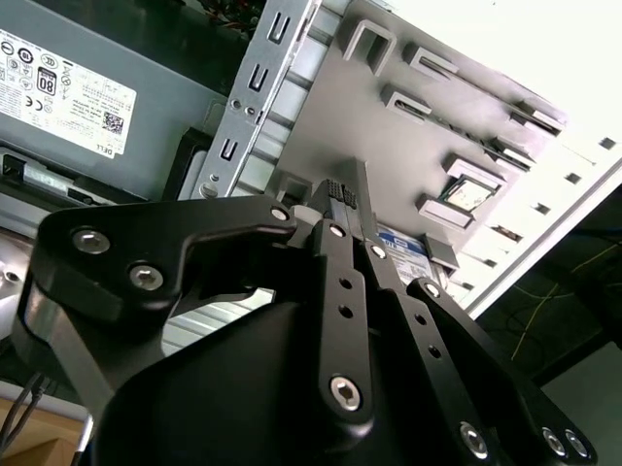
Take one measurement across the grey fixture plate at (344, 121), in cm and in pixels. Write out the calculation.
Actual size ~ 21.3 cm
Edge pixels: (315, 80), (511, 185)
Size in pixels = sqrt((511 - 315)**2 + (185 - 80)**2) = 222 px
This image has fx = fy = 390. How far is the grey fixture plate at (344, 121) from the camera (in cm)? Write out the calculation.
Distance = focal length * actual size / size in pixels = 390 * 21.3 / 222 = 37.4 cm
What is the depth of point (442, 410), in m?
0.069
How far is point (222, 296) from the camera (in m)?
0.105
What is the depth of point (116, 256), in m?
0.073
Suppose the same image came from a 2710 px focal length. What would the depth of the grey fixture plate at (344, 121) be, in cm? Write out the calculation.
Distance = focal length * actual size / size in pixels = 2710 * 21.3 / 222 = 260.0 cm
